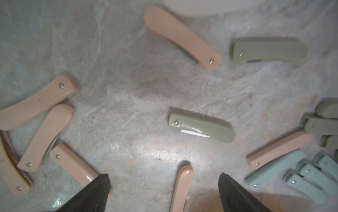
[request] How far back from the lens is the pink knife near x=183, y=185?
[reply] 17.3cm
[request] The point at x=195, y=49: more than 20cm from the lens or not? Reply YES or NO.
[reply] NO
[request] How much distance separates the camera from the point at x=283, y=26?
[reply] 14.6cm
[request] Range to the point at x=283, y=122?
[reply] 17.7cm
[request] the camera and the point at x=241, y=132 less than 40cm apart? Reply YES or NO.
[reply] YES
